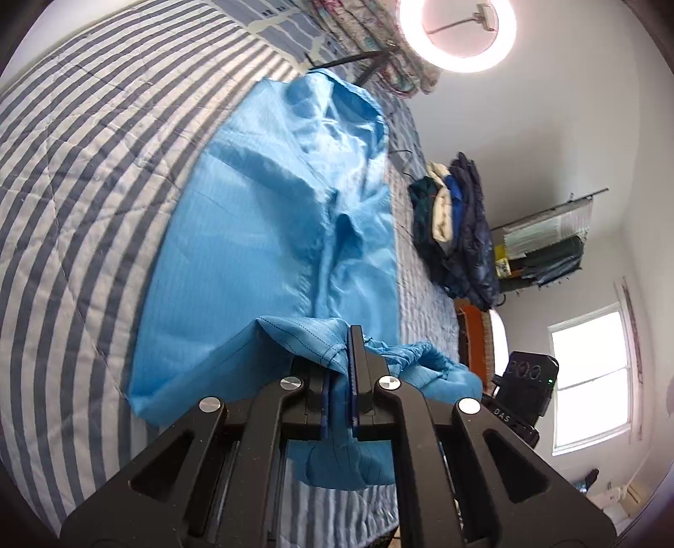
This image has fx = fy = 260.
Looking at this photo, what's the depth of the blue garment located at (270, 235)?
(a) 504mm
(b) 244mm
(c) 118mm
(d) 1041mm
b
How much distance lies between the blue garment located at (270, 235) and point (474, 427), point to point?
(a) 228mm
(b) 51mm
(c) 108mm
a
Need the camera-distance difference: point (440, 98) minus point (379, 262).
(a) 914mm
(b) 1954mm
a
